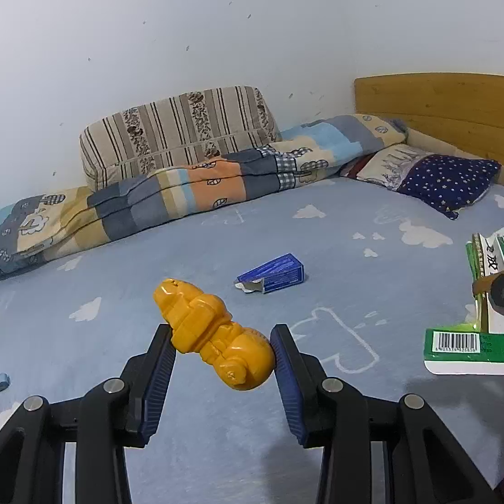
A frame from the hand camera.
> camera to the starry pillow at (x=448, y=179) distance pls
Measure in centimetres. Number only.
57.3
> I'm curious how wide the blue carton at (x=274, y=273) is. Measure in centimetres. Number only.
4.8
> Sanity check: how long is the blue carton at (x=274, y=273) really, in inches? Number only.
4.6
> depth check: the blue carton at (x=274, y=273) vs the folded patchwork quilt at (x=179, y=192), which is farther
folded patchwork quilt
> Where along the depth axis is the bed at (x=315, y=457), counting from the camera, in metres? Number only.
0.202
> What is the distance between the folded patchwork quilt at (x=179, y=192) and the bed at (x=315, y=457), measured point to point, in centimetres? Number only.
77.7
